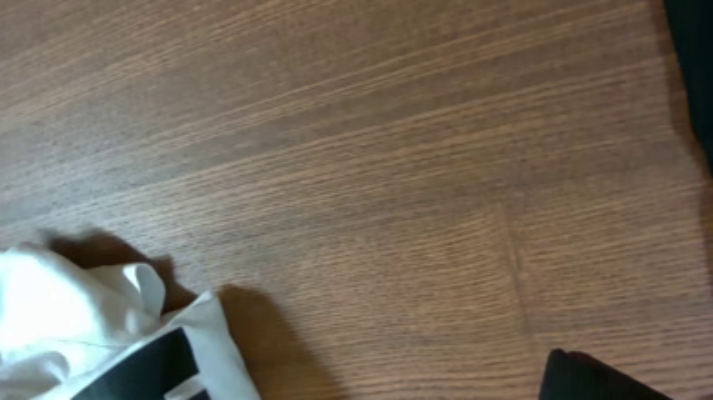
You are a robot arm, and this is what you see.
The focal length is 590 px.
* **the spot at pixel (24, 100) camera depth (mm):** 306
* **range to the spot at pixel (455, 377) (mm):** 268
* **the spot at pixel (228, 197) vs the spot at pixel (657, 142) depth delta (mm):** 39
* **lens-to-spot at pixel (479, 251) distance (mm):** 262
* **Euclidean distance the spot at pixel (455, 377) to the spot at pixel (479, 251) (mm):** 56
